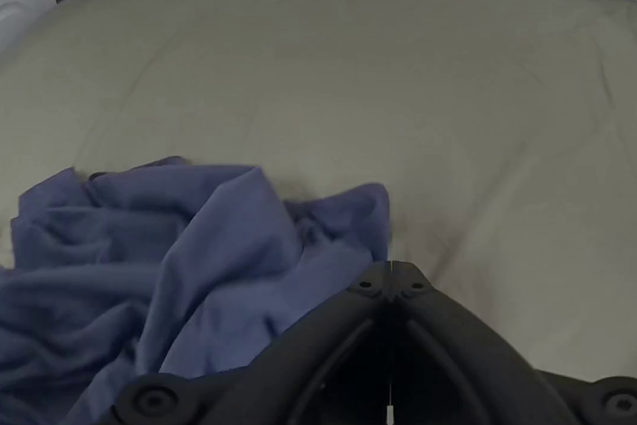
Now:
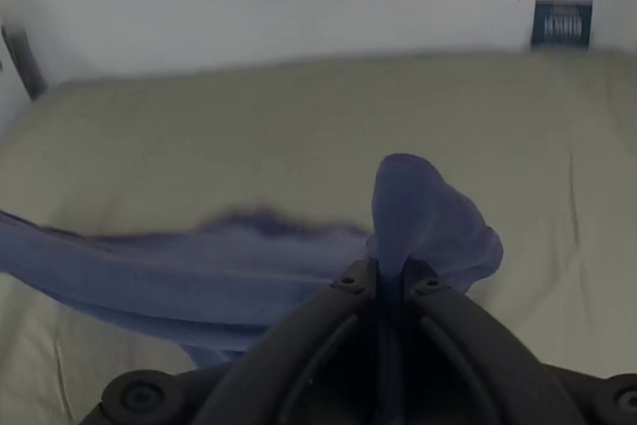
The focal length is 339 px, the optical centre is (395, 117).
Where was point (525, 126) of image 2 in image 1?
[556, 26]
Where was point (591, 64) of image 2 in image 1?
[613, 2]
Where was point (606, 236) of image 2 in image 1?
[635, 106]
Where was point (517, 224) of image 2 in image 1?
[556, 83]
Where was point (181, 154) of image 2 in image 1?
[226, 21]
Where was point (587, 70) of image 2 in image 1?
[610, 4]
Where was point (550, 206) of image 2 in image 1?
[583, 77]
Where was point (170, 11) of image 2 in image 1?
out of view
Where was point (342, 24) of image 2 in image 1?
out of view
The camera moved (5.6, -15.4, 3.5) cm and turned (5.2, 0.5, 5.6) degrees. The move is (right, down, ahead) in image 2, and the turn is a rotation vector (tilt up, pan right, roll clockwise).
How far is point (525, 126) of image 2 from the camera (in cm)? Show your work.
Match in image 1: (556, 26)
Lens distortion: too large to triangulate
Depth ≈ 53.5 cm
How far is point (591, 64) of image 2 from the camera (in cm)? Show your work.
Match in image 1: (613, 2)
Lens distortion: too large to triangulate
Depth ≈ 71.1 cm
